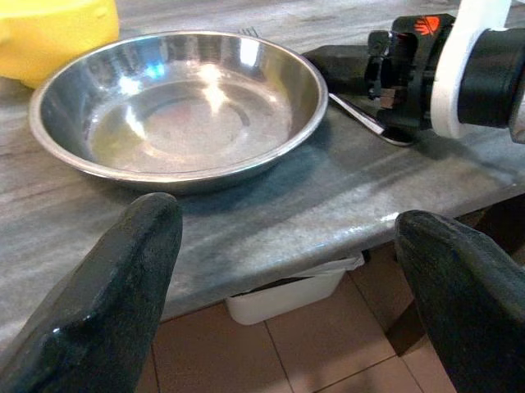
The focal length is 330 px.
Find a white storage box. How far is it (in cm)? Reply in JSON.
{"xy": [317, 286], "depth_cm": 77.0}
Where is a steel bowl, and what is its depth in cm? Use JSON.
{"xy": [177, 112], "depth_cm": 21.8}
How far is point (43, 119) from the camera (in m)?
0.17
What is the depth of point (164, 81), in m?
0.23
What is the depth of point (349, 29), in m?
0.33
